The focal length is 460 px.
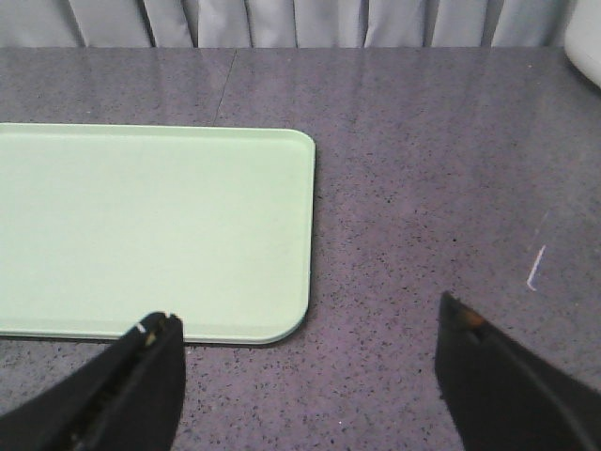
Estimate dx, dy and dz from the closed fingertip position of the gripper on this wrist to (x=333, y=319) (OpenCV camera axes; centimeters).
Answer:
(2.3, 4.4, 21.7)

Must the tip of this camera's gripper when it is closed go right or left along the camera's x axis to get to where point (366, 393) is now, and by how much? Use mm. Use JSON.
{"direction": "right", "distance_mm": 41}

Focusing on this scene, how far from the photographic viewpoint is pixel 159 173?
45.8cm

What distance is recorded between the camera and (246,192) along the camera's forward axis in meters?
0.44

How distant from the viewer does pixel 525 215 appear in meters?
0.41

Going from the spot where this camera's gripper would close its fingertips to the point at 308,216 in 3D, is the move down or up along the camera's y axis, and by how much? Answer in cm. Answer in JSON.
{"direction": "up", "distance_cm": 3.0}

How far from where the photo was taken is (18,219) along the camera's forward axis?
41.0 cm

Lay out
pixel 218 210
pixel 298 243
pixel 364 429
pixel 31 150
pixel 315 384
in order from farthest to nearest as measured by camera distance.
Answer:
pixel 31 150 → pixel 218 210 → pixel 298 243 → pixel 315 384 → pixel 364 429

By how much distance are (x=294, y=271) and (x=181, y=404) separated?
252 mm

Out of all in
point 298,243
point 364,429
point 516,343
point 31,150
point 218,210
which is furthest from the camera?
point 31,150

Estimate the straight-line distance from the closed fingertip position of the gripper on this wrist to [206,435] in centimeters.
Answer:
19.5

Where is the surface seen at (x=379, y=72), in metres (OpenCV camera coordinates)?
(0.112, -0.193, 0.632)

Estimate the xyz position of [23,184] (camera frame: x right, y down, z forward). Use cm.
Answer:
(-26.3, -2.9, 44.9)

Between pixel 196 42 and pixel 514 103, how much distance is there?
462 mm

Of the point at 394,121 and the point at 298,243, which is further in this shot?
the point at 394,121

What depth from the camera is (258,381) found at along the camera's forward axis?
0.30 meters

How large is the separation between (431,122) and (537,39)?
29.2 centimetres

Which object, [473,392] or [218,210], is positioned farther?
[218,210]

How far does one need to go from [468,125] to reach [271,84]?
25.3 centimetres

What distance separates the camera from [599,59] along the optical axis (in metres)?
0.55

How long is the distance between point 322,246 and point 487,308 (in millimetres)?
134

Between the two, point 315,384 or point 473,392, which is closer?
point 473,392

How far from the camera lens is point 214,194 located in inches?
17.12

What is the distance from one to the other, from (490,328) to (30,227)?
0.41 meters

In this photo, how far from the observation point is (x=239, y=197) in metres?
0.43

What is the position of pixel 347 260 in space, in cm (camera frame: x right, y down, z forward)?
(4.1, 3.8, 37.6)

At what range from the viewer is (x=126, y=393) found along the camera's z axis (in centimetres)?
8.4
